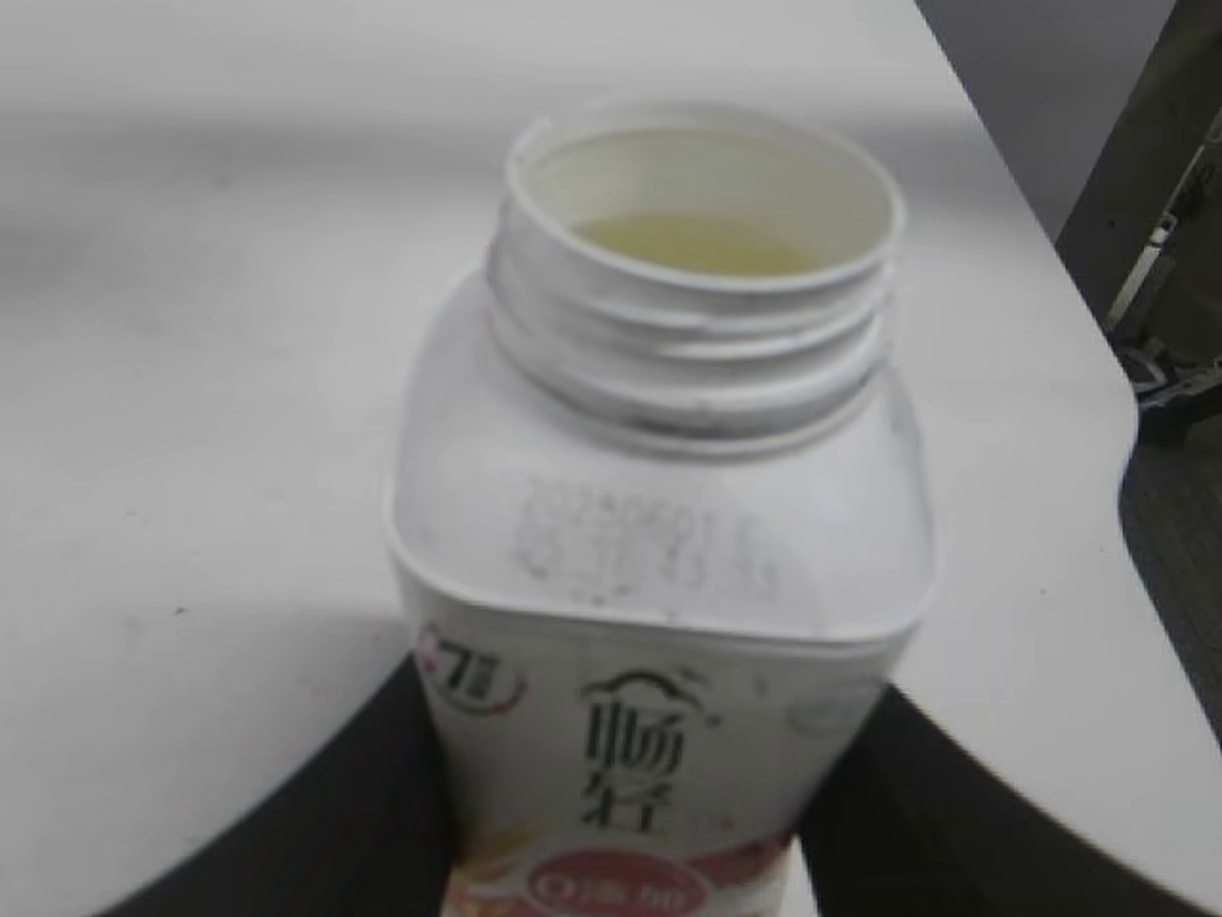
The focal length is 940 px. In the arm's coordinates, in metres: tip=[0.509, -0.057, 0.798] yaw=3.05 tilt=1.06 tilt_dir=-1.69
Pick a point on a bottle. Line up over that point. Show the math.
Bottle: at (669, 572)
Going straight down, the gripper lands at: (613, 823)
Gap right in the picture ~ 0.000 m
Gap up in the picture ~ -0.008 m, after correcting for the viewing angle (in raw pixels, the point is above the landing spot)
Picture right, in the arm's axes = (cos(yaw), sin(yaw)) = (cos(3.05), sin(3.05)) = (-0.996, 0.091)
Picture up, in the arm's axes = (-sin(yaw), cos(yaw)) = (-0.091, -0.996)
Move = gap right * picture right + gap up * picture up = 0.000 * (-0.996, 0.091) + (-0.008) * (-0.091, -0.996) = (0.001, 0.008) m
Target = tip + move = (0.509, -0.057) + (0.001, 0.008) = (0.510, -0.049) m
Length of the move = sqrt(0.001**2 + 0.008**2) = 0.008 m
Lined up already (within 0.02 m)? 0.008 < 0.02, so yes
